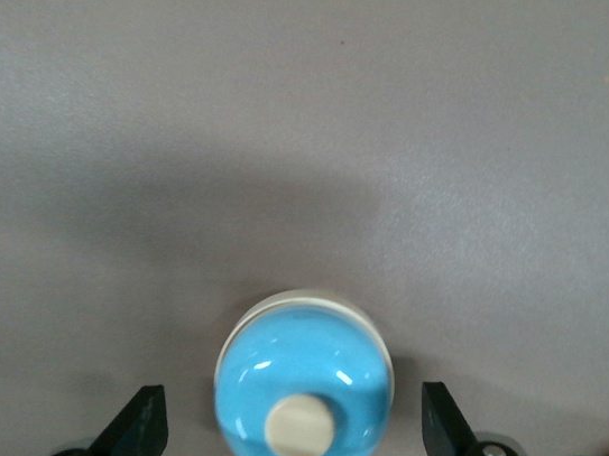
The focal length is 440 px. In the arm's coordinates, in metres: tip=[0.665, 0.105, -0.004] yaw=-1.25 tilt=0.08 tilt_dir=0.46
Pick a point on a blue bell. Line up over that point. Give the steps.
Blue bell: at (303, 403)
Spot straight below the gripper: (293, 391)
Gap right in the picture: about 0.006 m
Gap up in the picture: about 0.011 m (measured in the arm's xy plane; from this camera angle, the point appears below the landing spot)
Picture right, in the arm's axes = (cos(yaw), sin(yaw)) = (cos(-1.25), sin(-1.25)) = (0.315, -0.949)
Picture up, in the arm's axes = (-sin(yaw), cos(yaw)) = (0.949, 0.315)
Move = gap right * picture right + gap up * picture up = 0.006 * (0.315, -0.949) + 0.011 * (0.949, 0.315) = (0.012, -0.002) m
Target = tip + move = (0.665, 0.105) + (0.012, -0.002) = (0.677, 0.103) m
Distance to move = sqrt(0.012^2 + (-0.002)^2) = 0.012 m
Lined up before moving (within 0.02 m)? 0.012 < 0.02, so yes
